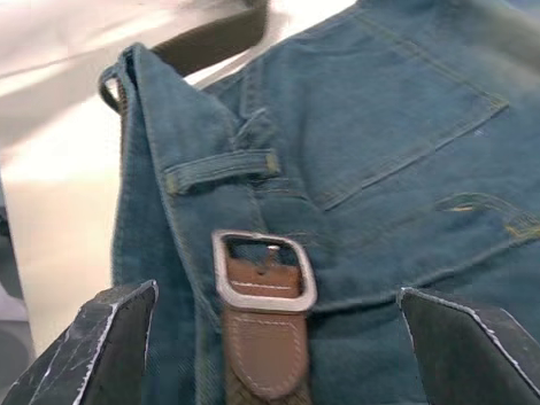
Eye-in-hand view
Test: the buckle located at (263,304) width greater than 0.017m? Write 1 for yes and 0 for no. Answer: 1
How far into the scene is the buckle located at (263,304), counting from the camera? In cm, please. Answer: 16.5cm
